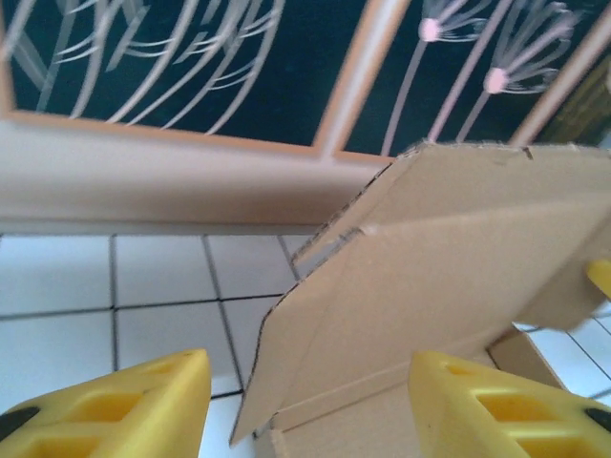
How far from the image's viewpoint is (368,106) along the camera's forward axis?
0.466 metres

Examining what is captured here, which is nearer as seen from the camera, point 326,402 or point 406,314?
point 406,314

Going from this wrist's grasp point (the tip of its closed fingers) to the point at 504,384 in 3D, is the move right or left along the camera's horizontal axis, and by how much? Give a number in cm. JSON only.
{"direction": "right", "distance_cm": 3.7}

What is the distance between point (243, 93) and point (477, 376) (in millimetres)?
380

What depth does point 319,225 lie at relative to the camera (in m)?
0.563

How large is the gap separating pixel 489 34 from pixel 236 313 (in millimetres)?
443

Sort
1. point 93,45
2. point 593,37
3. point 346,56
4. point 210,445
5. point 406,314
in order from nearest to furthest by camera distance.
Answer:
point 406,314
point 210,445
point 93,45
point 346,56
point 593,37

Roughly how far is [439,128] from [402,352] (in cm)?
35.7

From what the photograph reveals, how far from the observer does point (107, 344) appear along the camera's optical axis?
0.320m

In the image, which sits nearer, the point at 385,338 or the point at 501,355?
the point at 385,338

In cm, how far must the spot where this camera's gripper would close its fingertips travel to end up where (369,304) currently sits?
11.6

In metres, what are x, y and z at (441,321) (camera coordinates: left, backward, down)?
(-0.104, -0.283, 0.068)

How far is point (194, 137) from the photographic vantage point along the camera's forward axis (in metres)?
0.413

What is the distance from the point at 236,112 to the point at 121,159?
132 mm

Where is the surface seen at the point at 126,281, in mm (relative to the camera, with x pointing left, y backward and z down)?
(176, -373, 50)

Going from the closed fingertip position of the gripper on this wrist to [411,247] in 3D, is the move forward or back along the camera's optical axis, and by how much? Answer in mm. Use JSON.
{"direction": "forward", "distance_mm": 88}

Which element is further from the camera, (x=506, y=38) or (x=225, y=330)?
(x=506, y=38)

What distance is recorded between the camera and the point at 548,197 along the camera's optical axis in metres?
0.215

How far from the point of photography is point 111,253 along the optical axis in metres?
0.392

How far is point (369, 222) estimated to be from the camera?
0.150 m

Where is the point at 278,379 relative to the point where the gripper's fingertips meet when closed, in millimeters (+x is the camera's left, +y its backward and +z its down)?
(15, -106, 44)

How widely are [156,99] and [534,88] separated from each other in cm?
51.9

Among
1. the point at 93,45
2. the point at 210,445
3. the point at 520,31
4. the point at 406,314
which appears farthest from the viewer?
the point at 520,31

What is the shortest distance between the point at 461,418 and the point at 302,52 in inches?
15.46

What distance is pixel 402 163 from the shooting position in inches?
5.08

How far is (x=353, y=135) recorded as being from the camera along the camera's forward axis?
48.8 cm

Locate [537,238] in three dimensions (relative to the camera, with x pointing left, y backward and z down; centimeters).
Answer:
(-15.7, -25.2, 0.5)
